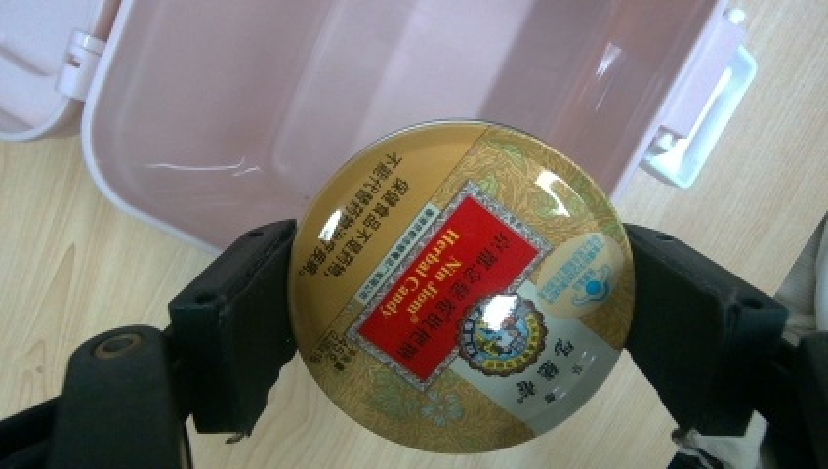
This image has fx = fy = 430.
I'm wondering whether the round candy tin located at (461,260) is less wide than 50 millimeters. No
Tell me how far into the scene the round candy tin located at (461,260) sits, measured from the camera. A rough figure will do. ~0.08 meters
